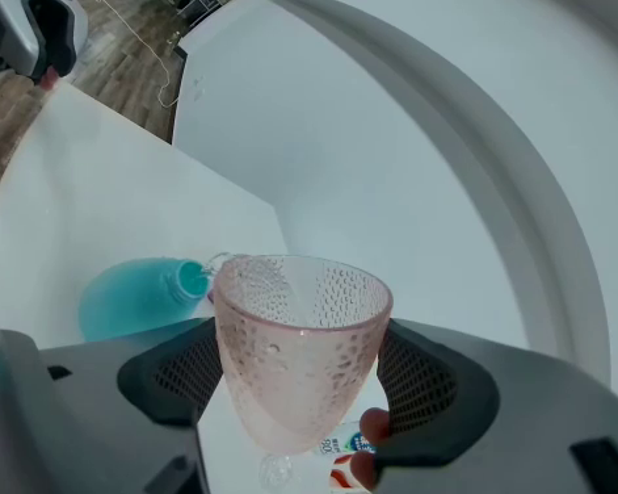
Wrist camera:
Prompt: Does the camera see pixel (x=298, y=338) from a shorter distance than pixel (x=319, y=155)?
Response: Yep

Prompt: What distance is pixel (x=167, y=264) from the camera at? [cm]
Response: Roughly 11.2 cm.

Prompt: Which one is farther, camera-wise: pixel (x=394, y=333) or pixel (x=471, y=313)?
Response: That would be pixel (x=471, y=313).

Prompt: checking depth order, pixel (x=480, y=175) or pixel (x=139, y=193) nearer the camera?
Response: Pixel (x=139, y=193), I think.

